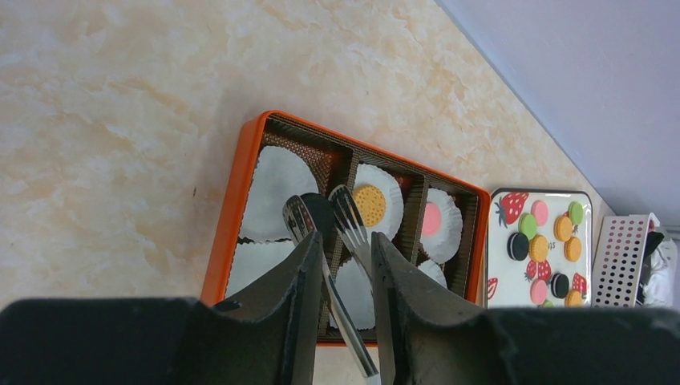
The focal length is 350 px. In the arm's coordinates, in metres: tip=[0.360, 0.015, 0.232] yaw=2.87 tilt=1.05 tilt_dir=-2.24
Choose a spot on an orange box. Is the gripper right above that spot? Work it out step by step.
Orange box: at (228, 233)
Spot straight below the gripper: (234, 226)
Gap right in the image: about -0.003 m
Gap up in the image: about -0.006 m
Image right, in the arm's axes = (cos(yaw), sin(yaw)) = (cos(2.87), sin(2.87)) = (-0.963, 0.268)
Image up, in the arm's axes = (-sin(yaw), cos(yaw)) = (-0.268, -0.963)
Move = gap right * image right + gap up * image up = -0.003 * (-0.963, 0.268) + (-0.006) * (-0.268, -0.963) = (0.004, 0.005) m
Target = tip + move = (0.360, 0.015) + (0.004, 0.005) = (0.364, 0.020) m
Distance to move = sqrt(0.004^2 + 0.005^2) = 0.006 m
Lined up (within 0.02 m)? 0.006 < 0.02, so yes
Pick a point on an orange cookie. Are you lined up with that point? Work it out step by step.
Orange cookie: at (370, 205)
Spot straight below the gripper: (234, 226)
Gap right in the image: about 0.164 m
Gap up in the image: about 0.020 m
Image right, in the arm's axes = (cos(yaw), sin(yaw)) = (cos(2.87), sin(2.87)) = (-0.963, 0.268)
Image up, in the arm's axes = (-sin(yaw), cos(yaw)) = (-0.268, -0.963)
Move = gap right * image right + gap up * image up = 0.164 * (-0.963, 0.268) + 0.020 * (-0.268, -0.963) = (-0.163, 0.025) m
Target = tip + move = (0.360, 0.015) + (-0.163, 0.025) = (0.197, 0.040) m
Distance to move = sqrt((-0.163)^2 + 0.025^2) = 0.165 m
Lined up (within 0.02 m)? 0.165 >= 0.02, so no
